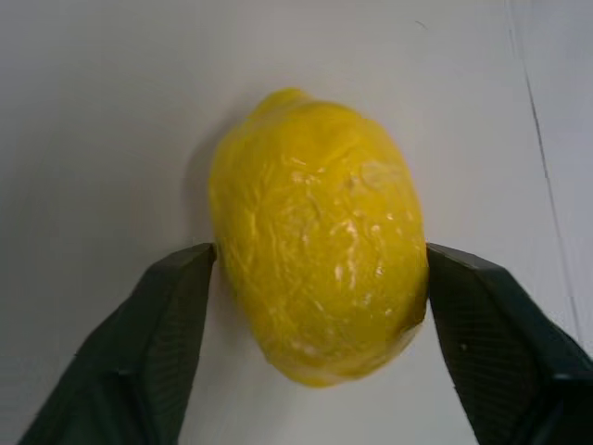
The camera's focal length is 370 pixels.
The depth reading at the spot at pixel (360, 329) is 7 centimeters.
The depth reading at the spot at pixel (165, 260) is 8 centimeters.
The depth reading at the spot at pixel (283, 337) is 7 centimeters.
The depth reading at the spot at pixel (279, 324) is 7 centimeters.
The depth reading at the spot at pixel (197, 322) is 8 centimeters.
